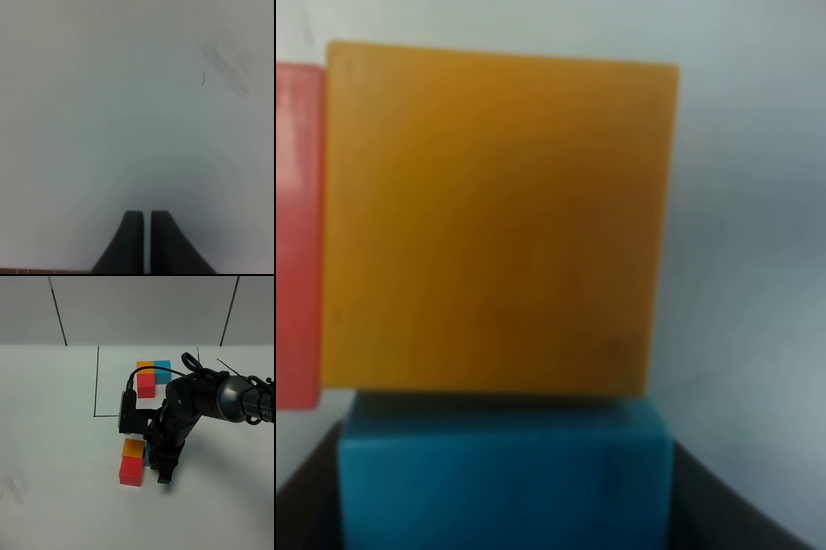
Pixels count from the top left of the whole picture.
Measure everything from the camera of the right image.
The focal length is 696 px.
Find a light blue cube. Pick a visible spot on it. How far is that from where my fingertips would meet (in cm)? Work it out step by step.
Where the fingertips would meet: at (476, 449), depth ≈ 12.0 cm
Light blue cube: at (504, 480), depth ≈ 9.1 cm
Ahead = object depth - fingertip depth = 9.1 - 12.0 = -2.9 cm
Right of the fingertips ≈ 0.3 cm
Down from the fingertips ≈ -0.3 cm
Straight-line distance = √(ahead² + right² + down²) = √((-2.9)² + 0.3² + (-0.3)²) = 2.9 cm
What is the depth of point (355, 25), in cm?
11.1
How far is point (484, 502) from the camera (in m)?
0.091
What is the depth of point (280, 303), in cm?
8.1
